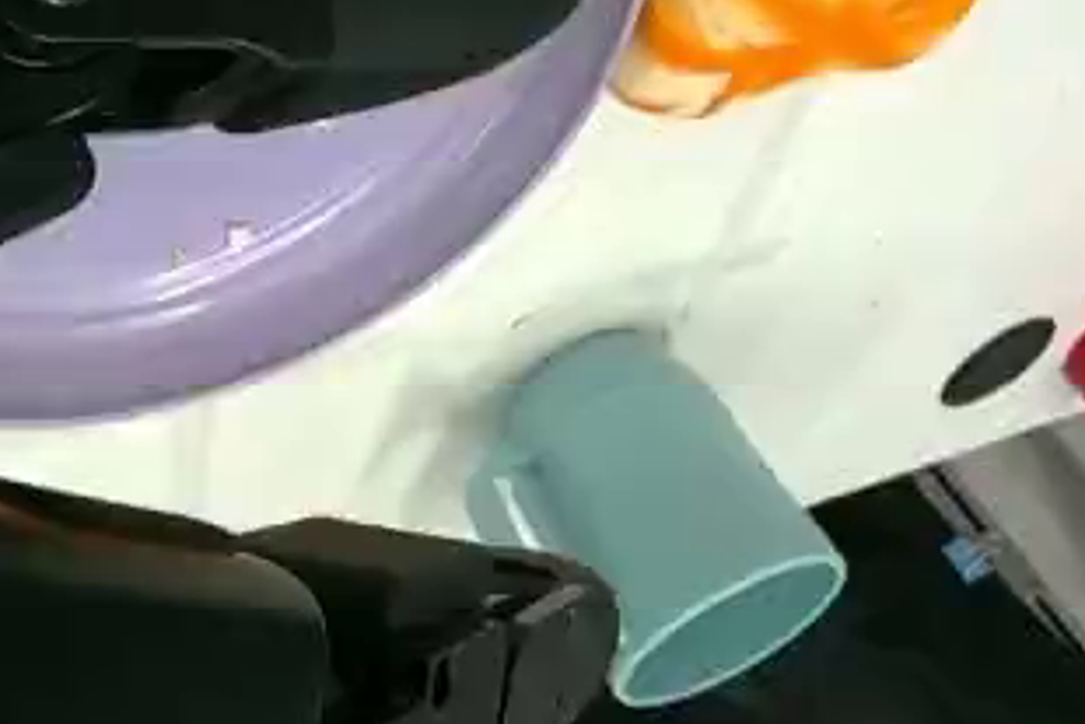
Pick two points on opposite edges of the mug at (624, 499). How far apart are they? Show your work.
True size ~ 11.8 cm
Opposite edges: (523, 370), (753, 665)
Size in pixels = sqrt((753 - 523)**2 + (665 - 370)**2) = 374 px
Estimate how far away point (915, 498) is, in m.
1.00
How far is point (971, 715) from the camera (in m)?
0.92
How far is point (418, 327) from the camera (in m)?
0.39
